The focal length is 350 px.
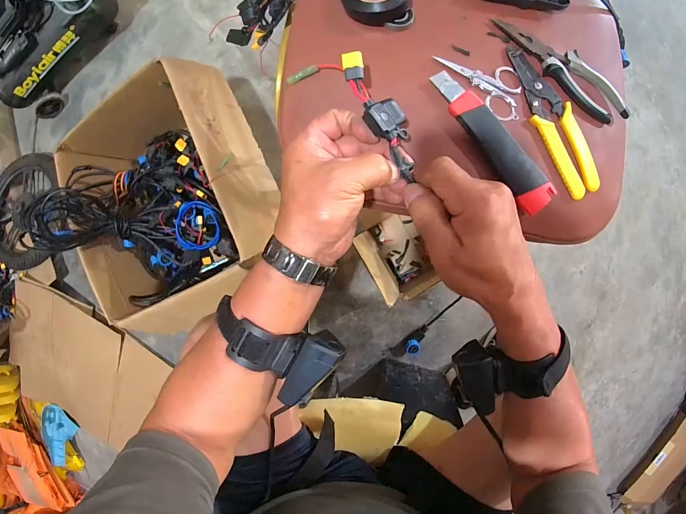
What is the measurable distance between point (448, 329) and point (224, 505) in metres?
0.61

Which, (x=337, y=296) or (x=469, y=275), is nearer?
(x=469, y=275)

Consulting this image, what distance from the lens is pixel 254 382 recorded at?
10.73 inches

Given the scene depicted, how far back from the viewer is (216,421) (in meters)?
0.26

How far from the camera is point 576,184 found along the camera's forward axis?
280 mm

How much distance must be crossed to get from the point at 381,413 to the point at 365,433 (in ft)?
0.15

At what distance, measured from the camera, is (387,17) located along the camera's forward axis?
0.28 meters

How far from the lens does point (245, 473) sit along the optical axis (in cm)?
37.0

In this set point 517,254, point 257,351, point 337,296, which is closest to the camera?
point 517,254

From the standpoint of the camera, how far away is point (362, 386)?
1.30 metres

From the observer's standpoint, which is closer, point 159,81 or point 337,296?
point 159,81

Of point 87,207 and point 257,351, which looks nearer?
point 257,351

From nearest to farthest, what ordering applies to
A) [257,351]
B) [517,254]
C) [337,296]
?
[517,254]
[257,351]
[337,296]

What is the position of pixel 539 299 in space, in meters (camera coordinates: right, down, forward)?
(0.156, 0.033, 0.245)

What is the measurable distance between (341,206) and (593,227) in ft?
0.88

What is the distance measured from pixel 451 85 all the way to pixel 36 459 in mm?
1674

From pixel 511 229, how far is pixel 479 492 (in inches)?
13.56

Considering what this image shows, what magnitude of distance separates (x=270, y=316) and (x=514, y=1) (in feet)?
1.27

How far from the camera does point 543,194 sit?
279mm

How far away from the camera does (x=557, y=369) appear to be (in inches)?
9.33

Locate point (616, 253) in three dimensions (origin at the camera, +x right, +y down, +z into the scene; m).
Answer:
(0.706, -0.009, 0.702)

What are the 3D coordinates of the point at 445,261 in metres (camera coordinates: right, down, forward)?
(0.072, 0.003, 0.241)

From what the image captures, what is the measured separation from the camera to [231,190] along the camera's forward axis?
511mm
